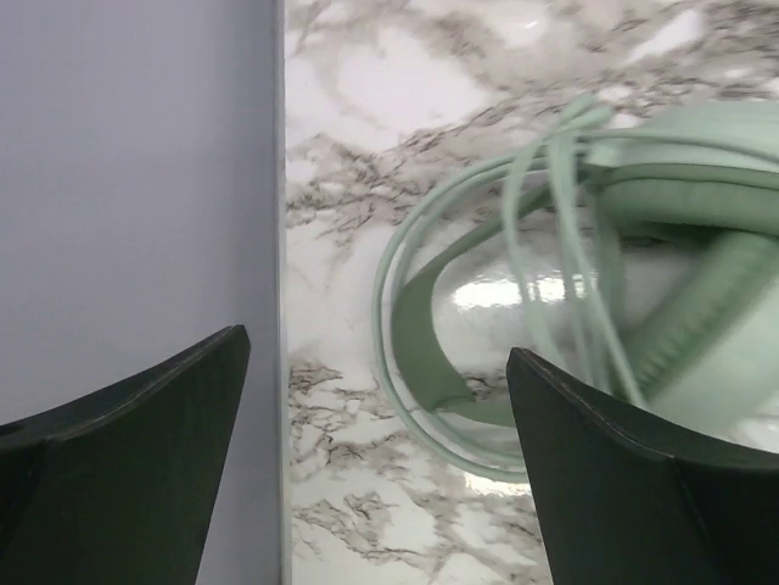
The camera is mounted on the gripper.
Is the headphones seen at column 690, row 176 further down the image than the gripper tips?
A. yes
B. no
B. no
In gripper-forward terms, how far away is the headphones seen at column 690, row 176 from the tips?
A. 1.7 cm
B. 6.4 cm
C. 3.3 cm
B. 6.4 cm
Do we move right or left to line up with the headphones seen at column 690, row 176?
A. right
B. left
A. right
